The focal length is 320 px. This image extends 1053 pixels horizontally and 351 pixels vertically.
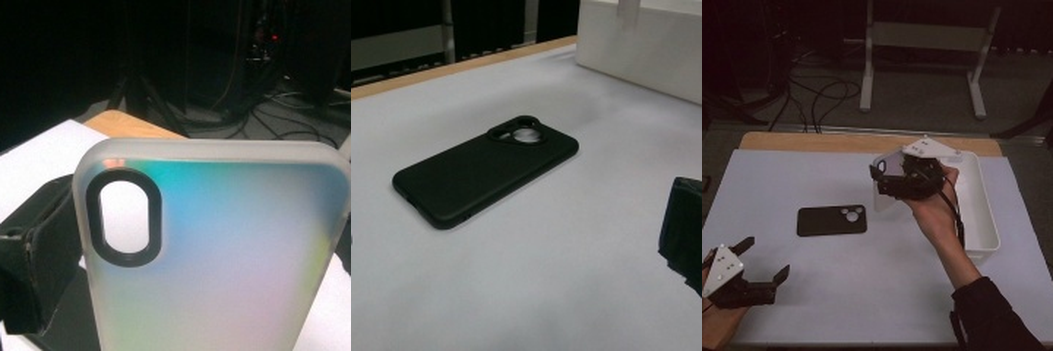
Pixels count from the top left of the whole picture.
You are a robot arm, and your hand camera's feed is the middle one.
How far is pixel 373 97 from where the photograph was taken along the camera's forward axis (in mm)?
389

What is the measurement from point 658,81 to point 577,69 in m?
0.124

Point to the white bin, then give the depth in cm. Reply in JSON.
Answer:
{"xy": [692, 56], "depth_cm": 38.9}

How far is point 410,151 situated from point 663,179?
8.88 inches

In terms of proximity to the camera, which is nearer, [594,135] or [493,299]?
[493,299]

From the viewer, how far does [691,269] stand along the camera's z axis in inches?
3.51

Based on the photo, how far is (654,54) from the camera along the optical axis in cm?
41.9

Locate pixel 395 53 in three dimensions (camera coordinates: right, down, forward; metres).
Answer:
(-0.710, -0.667, 1.629)

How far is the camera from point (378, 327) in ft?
0.514

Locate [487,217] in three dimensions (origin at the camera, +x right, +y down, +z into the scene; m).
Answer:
(-0.029, 0.030, 0.230)

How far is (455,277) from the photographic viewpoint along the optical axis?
18.7 cm

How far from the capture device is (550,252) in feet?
0.691

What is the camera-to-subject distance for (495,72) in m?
0.481

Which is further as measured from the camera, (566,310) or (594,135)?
(594,135)

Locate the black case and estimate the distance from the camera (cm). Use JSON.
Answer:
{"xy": [484, 170], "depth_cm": 26.0}

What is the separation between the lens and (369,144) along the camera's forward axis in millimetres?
298

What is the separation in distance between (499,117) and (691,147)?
0.631 feet

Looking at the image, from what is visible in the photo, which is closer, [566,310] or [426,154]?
[566,310]

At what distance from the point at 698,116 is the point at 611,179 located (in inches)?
6.94
